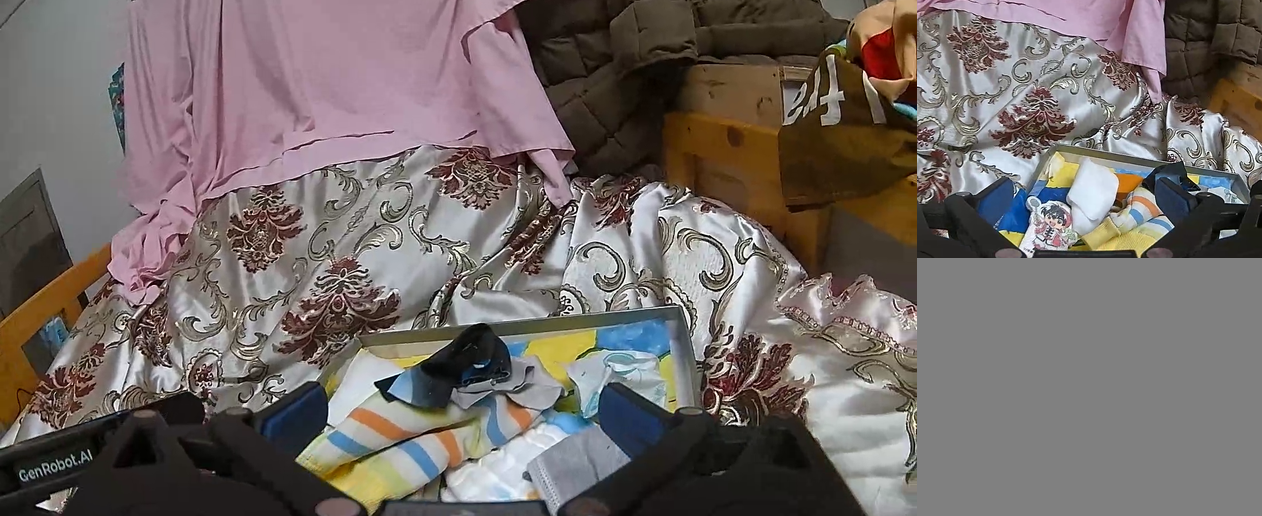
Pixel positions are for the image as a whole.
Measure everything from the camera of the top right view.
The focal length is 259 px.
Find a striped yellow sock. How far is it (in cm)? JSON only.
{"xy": [1137, 221], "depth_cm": 24.3}
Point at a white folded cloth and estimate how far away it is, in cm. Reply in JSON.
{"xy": [1092, 191], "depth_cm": 32.2}
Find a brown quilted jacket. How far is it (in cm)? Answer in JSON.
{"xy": [1237, 13], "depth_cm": 55.5}
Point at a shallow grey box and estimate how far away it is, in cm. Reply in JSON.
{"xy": [1125, 159], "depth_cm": 43.7}
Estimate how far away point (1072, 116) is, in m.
0.512
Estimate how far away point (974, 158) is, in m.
0.394
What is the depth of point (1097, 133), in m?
0.514
